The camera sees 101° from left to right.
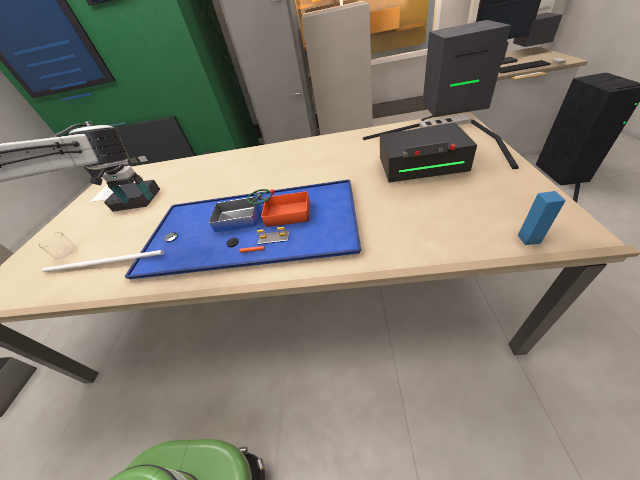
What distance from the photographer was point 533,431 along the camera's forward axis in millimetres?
1122

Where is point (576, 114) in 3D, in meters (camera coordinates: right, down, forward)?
(1.880, -0.920, 1.944)

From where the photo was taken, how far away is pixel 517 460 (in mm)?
1067

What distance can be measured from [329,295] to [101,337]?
1.606m

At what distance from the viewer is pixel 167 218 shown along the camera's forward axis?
4.448ft

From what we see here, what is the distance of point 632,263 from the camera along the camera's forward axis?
5.198 feet

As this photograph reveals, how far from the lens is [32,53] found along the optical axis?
7.012 feet

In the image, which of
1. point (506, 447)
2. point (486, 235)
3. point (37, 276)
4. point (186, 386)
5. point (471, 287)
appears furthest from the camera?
point (471, 287)

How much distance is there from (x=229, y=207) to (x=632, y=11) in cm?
385.7

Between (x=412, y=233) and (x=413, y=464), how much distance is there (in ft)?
3.179

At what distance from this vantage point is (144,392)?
4.962 ft

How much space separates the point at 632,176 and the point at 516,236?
219.8cm

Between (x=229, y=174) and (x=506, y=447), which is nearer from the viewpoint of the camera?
(x=506, y=447)

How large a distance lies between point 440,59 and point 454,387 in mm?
1768

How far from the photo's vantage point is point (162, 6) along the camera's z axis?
6.428ft

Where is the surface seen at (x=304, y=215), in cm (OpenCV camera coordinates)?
(-6.6, -10.4, 112.3)

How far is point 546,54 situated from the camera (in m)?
2.250

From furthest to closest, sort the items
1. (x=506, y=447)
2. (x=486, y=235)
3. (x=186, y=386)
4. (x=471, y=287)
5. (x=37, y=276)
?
(x=471, y=287)
(x=186, y=386)
(x=37, y=276)
(x=506, y=447)
(x=486, y=235)

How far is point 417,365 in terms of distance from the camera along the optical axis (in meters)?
1.379

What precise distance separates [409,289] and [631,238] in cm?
146.6

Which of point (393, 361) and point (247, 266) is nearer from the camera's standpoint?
point (247, 266)

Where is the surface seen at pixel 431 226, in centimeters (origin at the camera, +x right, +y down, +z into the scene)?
(43.3, -5.2, 103.1)

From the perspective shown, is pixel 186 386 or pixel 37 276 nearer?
pixel 37 276
